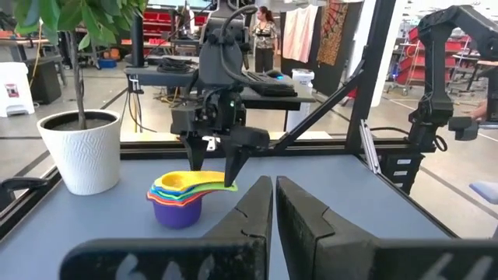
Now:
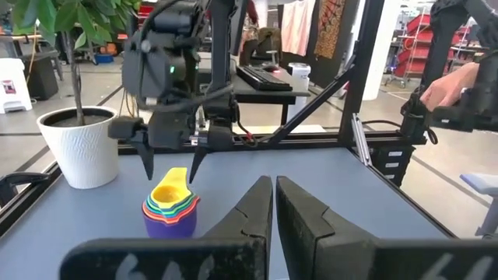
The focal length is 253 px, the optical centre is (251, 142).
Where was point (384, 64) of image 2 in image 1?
[386, 72]
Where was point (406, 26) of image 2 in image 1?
[408, 34]
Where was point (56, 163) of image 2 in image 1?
[56, 168]
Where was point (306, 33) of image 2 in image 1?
[309, 40]
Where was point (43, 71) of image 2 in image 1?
[46, 76]
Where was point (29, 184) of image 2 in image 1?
[27, 190]
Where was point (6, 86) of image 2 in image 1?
[9, 90]
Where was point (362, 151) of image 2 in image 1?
[370, 158]
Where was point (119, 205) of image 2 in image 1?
[120, 213]
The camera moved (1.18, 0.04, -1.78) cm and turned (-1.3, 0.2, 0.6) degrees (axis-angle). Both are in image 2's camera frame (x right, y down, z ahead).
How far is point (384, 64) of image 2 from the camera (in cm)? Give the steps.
In image 1: (386, 72)
Lens distortion: small
Without the rotation = (386, 72) rotated by (1.3, -0.2, -0.6) degrees = (385, 64)
Shift in x = 385 − 384 = 1 px, too small to triangulate
Estimated depth ≈ 400.7 cm
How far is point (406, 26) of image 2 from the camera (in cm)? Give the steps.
In image 1: (408, 34)
Lens distortion: small
Without the rotation = (408, 34) rotated by (1.3, -0.2, -0.6) degrees = (407, 26)
Shift in x = 407 − 406 = 1 px, too small to triangulate
Estimated depth ≈ 484.4 cm
